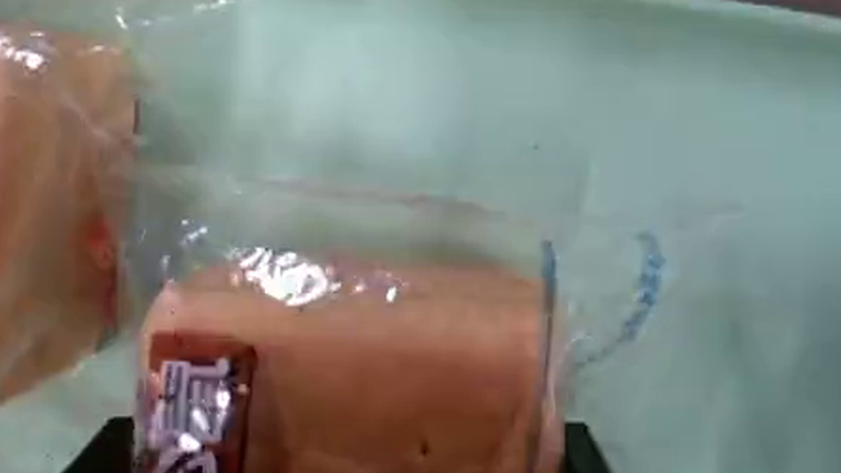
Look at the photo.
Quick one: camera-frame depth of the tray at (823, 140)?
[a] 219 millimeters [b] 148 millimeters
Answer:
b
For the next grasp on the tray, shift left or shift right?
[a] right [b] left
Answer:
a
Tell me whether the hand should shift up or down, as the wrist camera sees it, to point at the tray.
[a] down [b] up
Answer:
b
